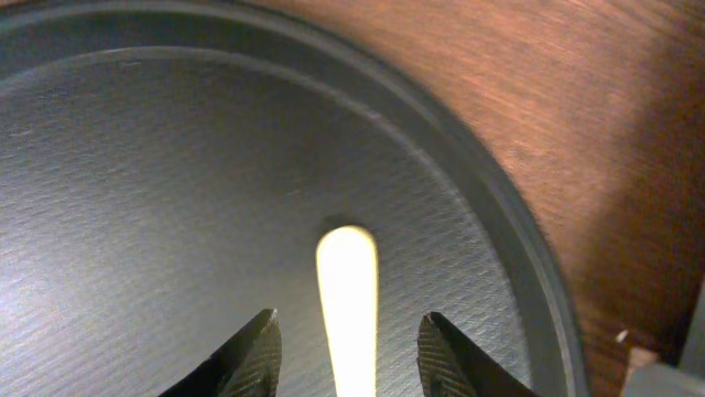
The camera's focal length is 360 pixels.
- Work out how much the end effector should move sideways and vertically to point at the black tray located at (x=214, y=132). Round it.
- left 0.06 metres, up 0.03 metres
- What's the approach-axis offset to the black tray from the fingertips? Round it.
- about 0.09 metres
